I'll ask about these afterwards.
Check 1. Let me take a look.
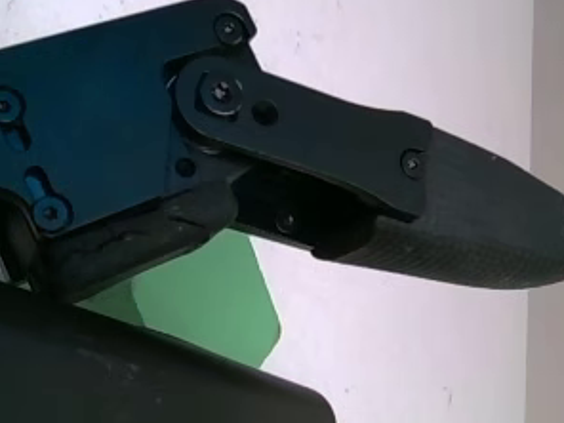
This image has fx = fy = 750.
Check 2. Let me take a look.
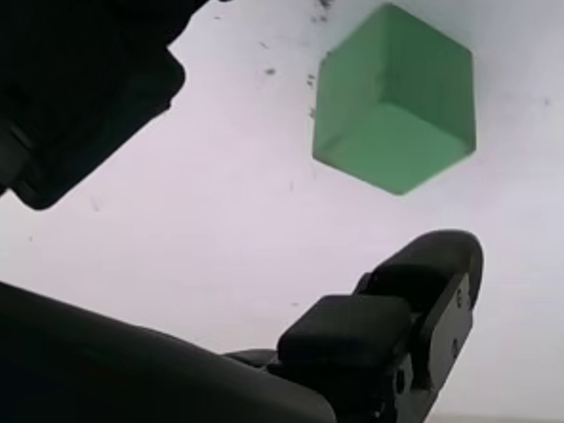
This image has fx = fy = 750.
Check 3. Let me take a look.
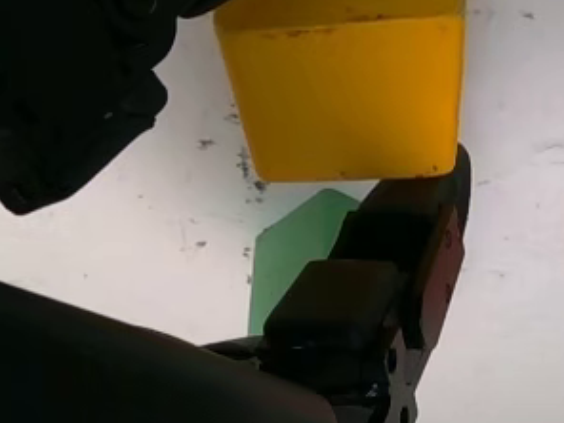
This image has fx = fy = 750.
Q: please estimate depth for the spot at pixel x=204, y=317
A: 35.4 centimetres.
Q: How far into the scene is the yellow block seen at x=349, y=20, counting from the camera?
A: 13.7 centimetres.
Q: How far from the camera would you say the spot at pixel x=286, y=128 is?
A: 16.0 centimetres.
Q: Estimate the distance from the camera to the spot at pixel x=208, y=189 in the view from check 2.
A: 42.1 centimetres.
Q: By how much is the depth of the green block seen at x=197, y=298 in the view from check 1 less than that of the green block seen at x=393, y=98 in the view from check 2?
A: 9.0 centimetres.
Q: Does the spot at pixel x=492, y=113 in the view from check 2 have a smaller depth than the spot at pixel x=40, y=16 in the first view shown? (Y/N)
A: N.
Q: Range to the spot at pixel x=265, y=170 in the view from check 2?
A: 40.0 centimetres.
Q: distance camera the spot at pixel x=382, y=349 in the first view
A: 39.2 centimetres.
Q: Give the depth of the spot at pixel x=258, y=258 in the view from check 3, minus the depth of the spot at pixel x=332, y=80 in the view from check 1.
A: -8.0 centimetres.
